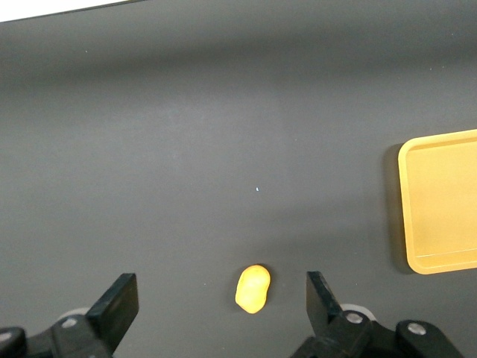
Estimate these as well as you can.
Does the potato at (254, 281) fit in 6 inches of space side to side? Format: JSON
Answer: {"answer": true}
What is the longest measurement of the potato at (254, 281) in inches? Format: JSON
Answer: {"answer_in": 3.5}
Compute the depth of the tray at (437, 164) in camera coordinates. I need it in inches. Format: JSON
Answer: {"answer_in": 22.1}
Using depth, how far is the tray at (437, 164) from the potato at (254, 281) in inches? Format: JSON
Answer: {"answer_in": 16.7}
